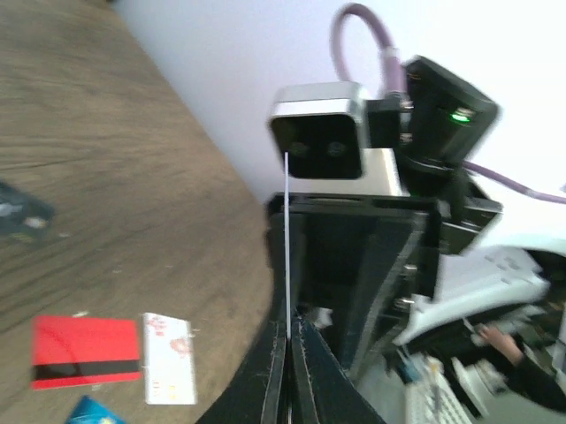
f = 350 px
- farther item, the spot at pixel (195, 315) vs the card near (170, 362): The spot at pixel (195, 315)
